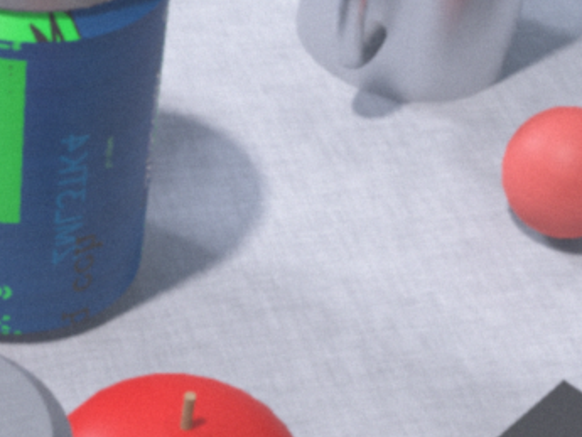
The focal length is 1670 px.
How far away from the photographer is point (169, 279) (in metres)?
0.509

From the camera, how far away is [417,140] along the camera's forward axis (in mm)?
580

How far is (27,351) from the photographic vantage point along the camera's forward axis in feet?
1.568

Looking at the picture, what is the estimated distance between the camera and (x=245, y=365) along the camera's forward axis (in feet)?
1.595

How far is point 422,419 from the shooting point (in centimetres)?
48.0
